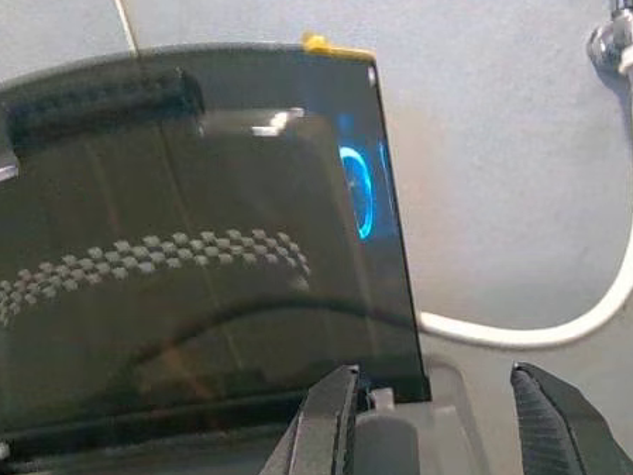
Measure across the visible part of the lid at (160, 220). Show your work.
True size: about 27.8 cm
Edges: (147, 55), (177, 413)
Apparent size = sqrt((177 - 147)^2 + (413 - 55)^2) = 359 px
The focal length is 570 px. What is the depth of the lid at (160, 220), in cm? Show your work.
Depth = focal length * true size / apparent size = 570 * 27.8 / 359 = 44.1 cm
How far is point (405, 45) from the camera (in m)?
0.578
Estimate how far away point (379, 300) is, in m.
0.431
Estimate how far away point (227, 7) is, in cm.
58.9
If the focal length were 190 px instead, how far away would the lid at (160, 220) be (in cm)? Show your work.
Depth = focal length * true size / apparent size = 190 * 27.8 / 359 = 14.7 cm
